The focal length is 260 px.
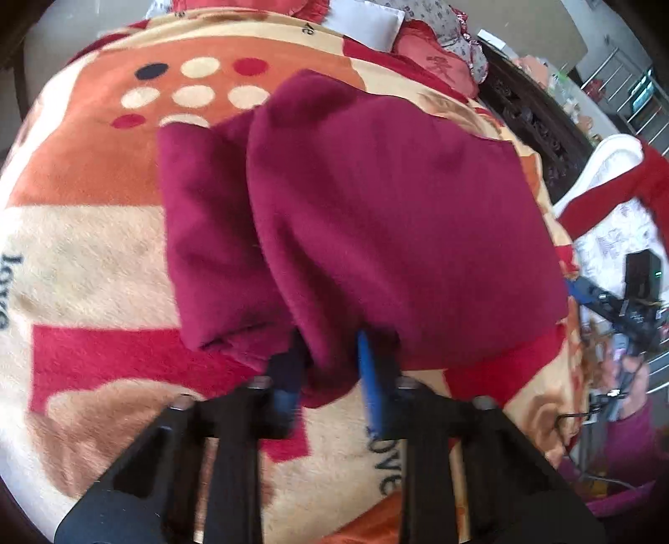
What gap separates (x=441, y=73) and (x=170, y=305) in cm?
99.3

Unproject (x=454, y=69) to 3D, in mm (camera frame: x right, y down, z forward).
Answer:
(451, -747, 636)

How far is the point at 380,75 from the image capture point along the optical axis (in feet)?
0.835

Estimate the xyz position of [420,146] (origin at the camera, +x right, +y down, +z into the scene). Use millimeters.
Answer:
(67, -96, 168)

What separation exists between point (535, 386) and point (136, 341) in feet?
1.143

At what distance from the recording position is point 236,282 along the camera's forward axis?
10.7 cm

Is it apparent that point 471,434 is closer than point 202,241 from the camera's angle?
Yes

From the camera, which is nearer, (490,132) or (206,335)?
(206,335)

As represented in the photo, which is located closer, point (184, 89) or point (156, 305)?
point (156, 305)

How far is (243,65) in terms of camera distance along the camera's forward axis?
0.181m

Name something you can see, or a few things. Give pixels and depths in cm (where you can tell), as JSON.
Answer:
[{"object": "patterned blanket", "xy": [96, 260]}, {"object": "maroon garment", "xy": [376, 218], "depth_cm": 14.6}]

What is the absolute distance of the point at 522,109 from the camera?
798 mm

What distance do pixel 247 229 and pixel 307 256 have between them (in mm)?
33

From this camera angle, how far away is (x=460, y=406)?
68 millimetres

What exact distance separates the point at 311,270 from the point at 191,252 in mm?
57

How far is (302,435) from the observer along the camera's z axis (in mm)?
120

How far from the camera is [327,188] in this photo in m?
0.139

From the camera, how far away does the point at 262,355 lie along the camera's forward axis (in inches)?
4.50
